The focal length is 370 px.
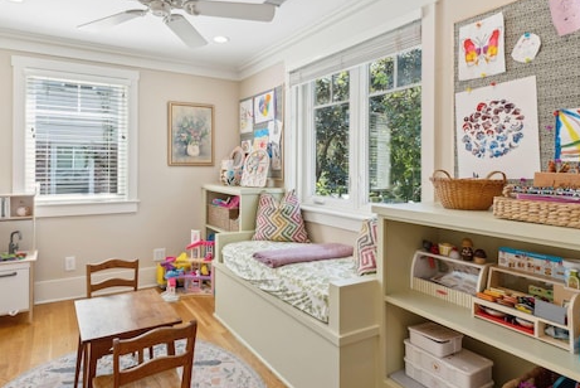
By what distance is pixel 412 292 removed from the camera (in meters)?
2.03

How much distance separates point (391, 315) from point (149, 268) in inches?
110

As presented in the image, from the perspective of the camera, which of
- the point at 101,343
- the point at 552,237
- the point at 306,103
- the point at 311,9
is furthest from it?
the point at 306,103

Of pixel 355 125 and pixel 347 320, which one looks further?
pixel 355 125

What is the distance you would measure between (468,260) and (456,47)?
44.5 inches

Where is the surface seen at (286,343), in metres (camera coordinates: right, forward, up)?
(-0.03, 2.29, -0.89)

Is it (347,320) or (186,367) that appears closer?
(186,367)

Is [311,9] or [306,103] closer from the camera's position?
[311,9]

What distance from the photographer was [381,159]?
8.96 ft

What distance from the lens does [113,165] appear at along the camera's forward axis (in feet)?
12.1

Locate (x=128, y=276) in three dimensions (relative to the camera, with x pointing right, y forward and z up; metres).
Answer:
(-1.70, 3.77, -0.86)

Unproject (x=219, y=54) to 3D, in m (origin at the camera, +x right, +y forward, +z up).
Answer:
(-0.75, 3.77, 1.47)

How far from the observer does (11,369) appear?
2254 millimetres

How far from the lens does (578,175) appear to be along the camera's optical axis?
148 cm

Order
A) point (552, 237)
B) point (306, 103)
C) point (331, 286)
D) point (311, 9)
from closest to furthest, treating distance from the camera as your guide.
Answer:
point (552, 237)
point (331, 286)
point (311, 9)
point (306, 103)

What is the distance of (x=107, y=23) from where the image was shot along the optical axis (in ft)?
7.36

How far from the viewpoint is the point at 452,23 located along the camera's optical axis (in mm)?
2103

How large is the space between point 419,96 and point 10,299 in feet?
11.1

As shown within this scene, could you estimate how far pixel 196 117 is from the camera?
4.08 metres

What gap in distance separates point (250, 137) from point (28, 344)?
275cm

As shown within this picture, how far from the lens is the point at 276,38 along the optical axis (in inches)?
131

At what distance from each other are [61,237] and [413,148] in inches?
126

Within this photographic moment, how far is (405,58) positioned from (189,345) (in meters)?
2.13
